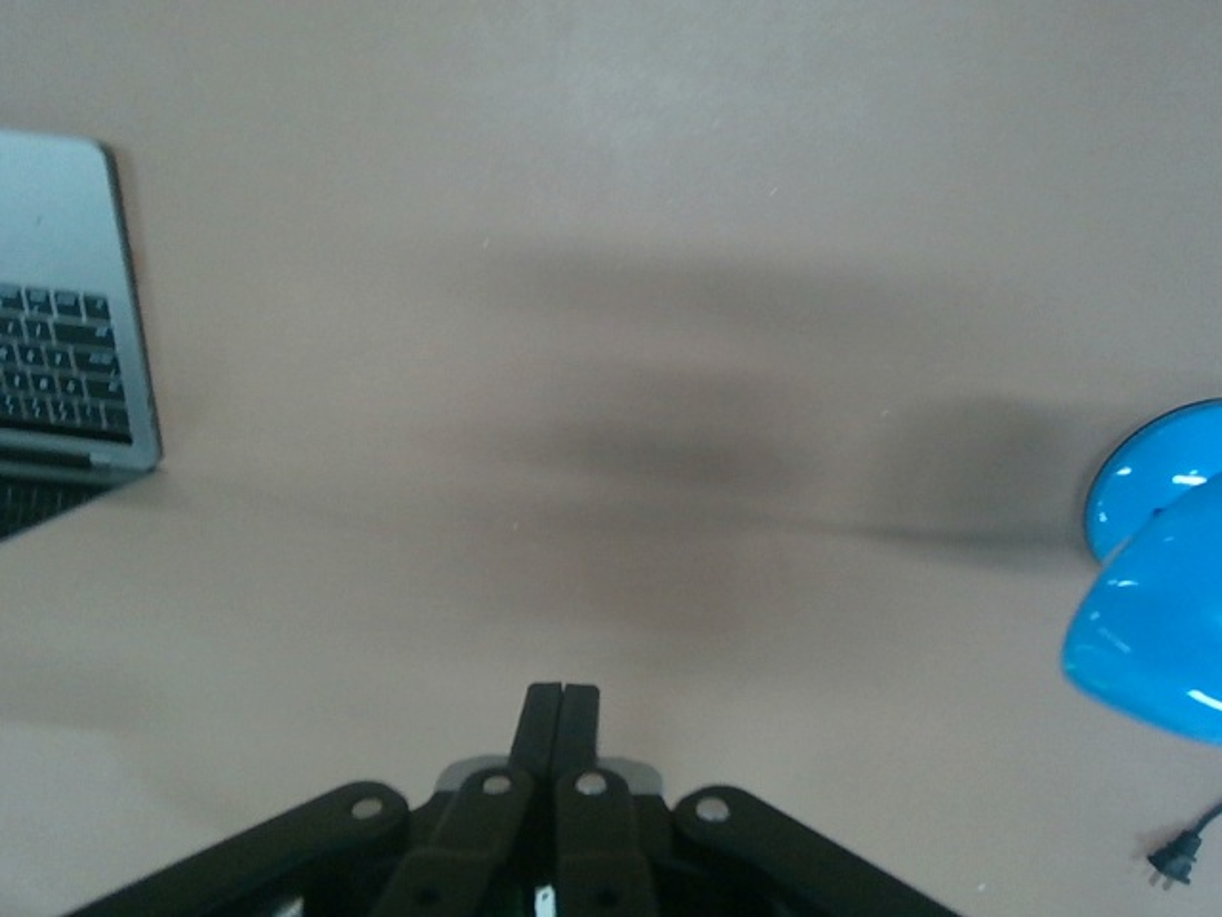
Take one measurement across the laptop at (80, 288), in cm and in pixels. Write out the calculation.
True size: about 23.3 cm
Endpoints: (80, 138), (80, 505)
Size in pixels = 505 - 138 = 367 px
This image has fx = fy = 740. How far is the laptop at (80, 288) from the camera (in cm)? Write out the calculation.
Depth = focal length * true size / size in pixels = 740 * 23.3 / 367 = 47.0 cm
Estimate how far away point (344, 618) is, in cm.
56.0
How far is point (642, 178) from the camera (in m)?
0.423
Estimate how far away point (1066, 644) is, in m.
0.280
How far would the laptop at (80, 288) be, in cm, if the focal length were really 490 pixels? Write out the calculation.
Depth = focal length * true size / size in pixels = 490 * 23.3 / 367 = 31.1 cm
